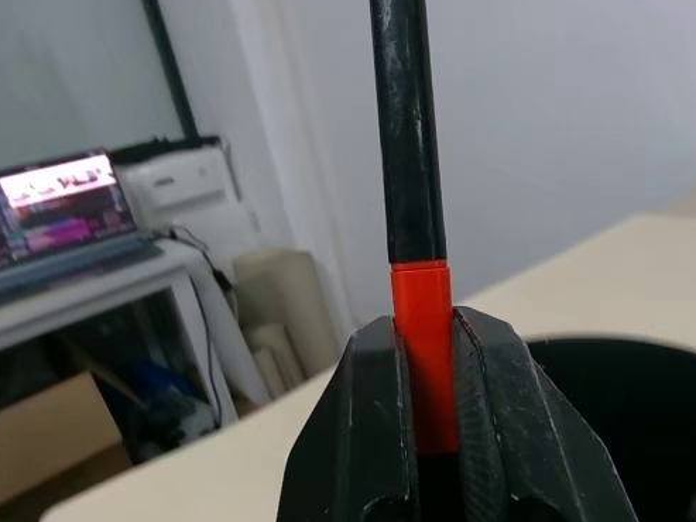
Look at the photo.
How much larger is the depth of point (184, 320) than that of the black marker at (404, 110)? [millimetres] A rough figure will do. Use a full sentence.
From the viewpoint, point (184, 320) is farther than the black marker at (404, 110) by approximately 963 mm.

I'm trying to figure out if point (110, 193) or point (148, 471) is closer to the camera. Which? Use a full sentence.
Looking at point (110, 193) and point (148, 471), what sits nearer the lens is point (148, 471).

From this vantage point, how far off is point (187, 325)? [millimetres] A rough figure will do. Tell me briefly.
From the lens, point (187, 325) is about 1059 mm away.

